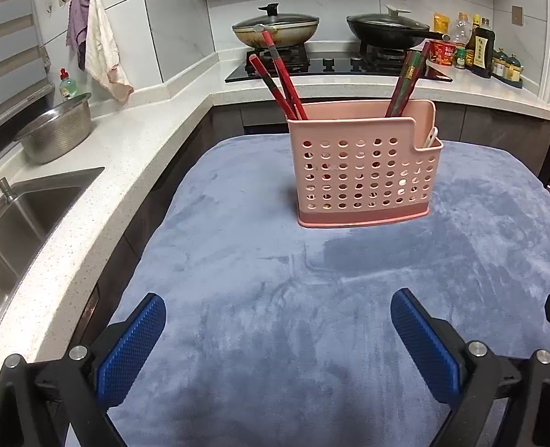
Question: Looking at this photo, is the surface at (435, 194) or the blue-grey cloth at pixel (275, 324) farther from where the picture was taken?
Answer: The surface at (435, 194)

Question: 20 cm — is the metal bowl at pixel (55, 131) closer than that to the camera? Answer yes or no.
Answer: No

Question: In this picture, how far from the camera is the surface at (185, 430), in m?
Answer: 0.181 m

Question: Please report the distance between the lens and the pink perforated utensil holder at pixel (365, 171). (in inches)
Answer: 11.6 in

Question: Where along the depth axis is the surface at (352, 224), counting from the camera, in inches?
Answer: 13.5 in

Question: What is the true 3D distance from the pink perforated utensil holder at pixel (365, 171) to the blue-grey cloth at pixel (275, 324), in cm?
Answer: 18.9 cm

